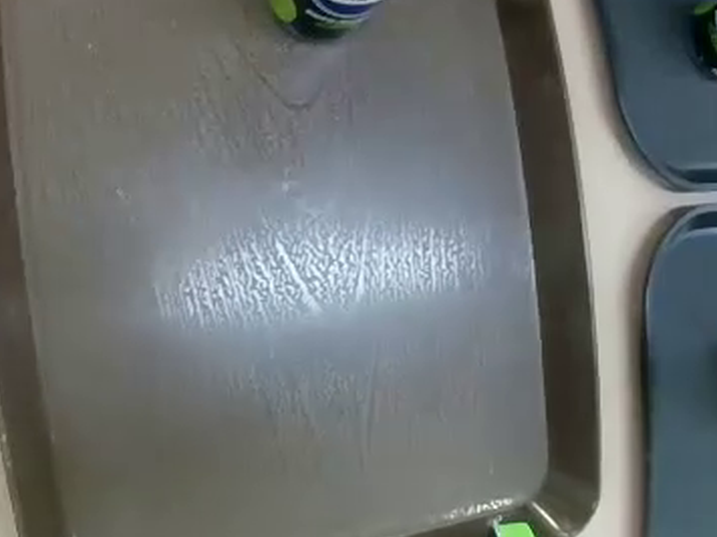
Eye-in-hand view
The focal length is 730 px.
Point (659, 121) is more remote from the camera than point (238, 248) by 78 mm.
Point (510, 391) is more remote from the camera than point (121, 117) by 60 mm.
The distance from the camera to point (264, 377) is 333 mm.
